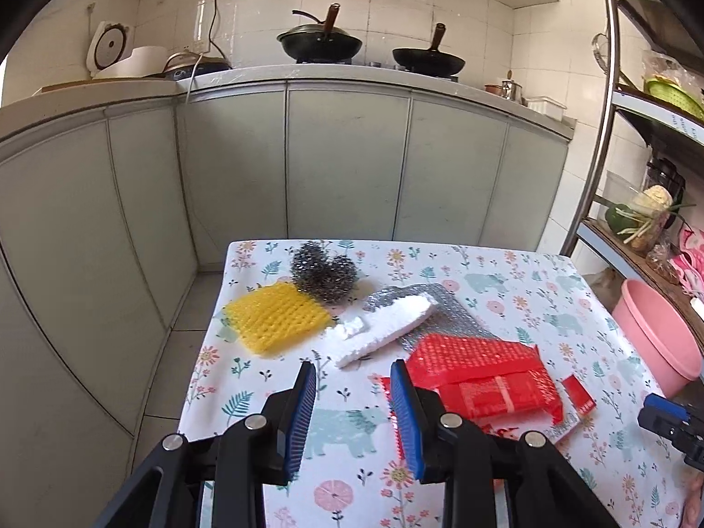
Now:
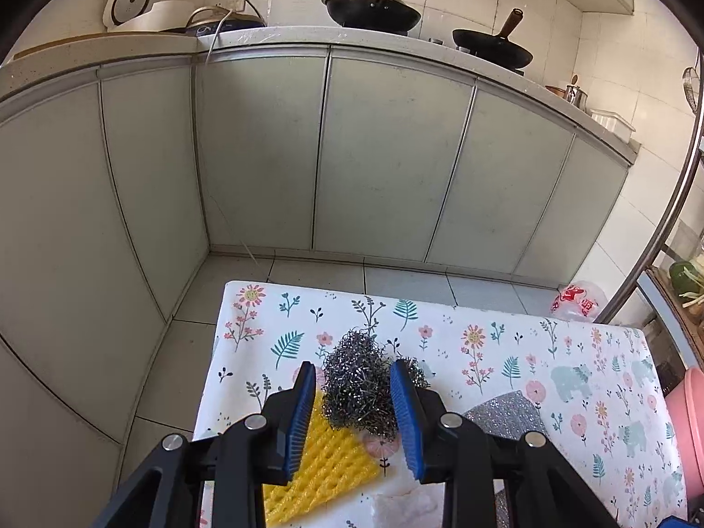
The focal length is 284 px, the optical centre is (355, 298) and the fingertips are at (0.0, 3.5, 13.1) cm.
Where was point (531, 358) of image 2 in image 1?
[445, 268]
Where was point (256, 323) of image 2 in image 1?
[251, 260]
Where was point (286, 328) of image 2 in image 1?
[270, 259]
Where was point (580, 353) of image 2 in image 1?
[494, 266]
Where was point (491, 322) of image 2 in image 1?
[409, 247]
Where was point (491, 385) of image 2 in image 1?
[411, 281]
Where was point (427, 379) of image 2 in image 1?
[360, 277]
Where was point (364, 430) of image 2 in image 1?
[316, 291]
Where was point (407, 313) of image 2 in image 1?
[347, 245]
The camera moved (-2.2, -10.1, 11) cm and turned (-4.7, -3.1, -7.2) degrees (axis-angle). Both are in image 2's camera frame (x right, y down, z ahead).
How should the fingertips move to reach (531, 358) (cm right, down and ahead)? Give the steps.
In image 1: (445, 268)
Lens distortion: too large to triangulate
Depth ~ 21.1 cm
Right of the camera ~ 15.5 cm
Down from the camera ~ 5.3 cm
Offset = (right, down, depth) - fingertips = (15.5, 5.3, 21.1) - (0.0, 3.5, 13.1) = (15.5, 1.8, 8.0) cm
If I closed now, would that point be between the fingertips? no
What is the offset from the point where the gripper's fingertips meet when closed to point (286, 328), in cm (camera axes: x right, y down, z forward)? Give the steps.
In image 1: (270, 259)
Lens distortion: small
Corrected for the turn = (270, 259) rotated by (4.7, 3.1, 7.2) degrees = (292, 226)
Disparity in y = 226 - 328 = -102 px
Pixels from centre = 226 - 298 = -72 px
Depth = (focal length * move down - pixels from centre * move ahead) / disparity = (284 * (-10.1) - (-72) * 11) / (-102) = (-2868.4 - (-792)) / (-102) = -2076.4 / (-102) = 20.4 cm
Right of the camera ~ -5.1 cm
Down from the camera ~ 2.2 cm
Offset = (right, down, depth) - fingertips = (-5.1, 2.2, 20.4) - (0.0, 3.5, 13.1) = (-5.1, -1.3, 7.3) cm
If I closed now, would that point be between the fingertips? no
